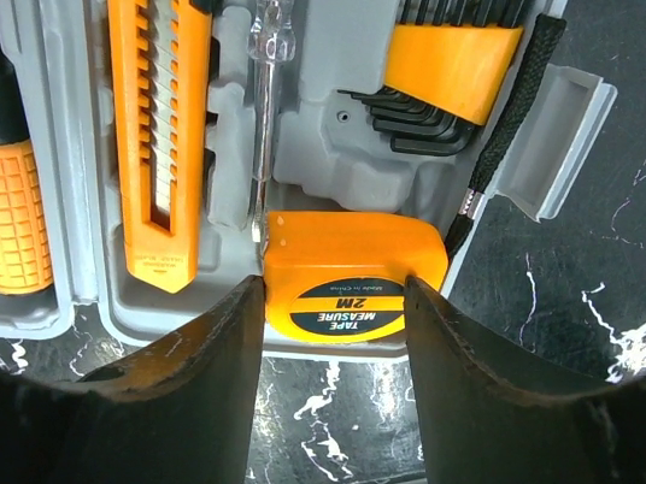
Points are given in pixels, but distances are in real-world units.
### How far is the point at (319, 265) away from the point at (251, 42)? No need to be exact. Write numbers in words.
Seven centimetres

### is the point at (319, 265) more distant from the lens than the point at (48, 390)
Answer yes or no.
Yes

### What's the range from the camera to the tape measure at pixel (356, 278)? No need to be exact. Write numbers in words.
Fifteen centimetres

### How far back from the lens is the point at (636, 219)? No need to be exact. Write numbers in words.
Nineteen centimetres

